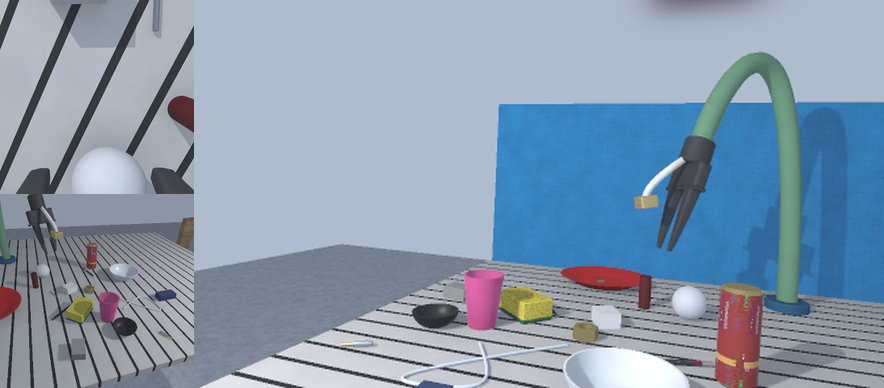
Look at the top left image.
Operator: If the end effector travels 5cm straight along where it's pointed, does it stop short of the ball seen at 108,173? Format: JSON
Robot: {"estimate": true}
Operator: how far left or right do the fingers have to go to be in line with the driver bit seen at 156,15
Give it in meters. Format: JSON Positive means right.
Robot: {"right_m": 0.066}
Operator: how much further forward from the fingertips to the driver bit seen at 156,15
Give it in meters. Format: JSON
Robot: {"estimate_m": 0.154}
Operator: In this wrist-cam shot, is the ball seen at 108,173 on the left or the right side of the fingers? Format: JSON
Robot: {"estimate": "right"}
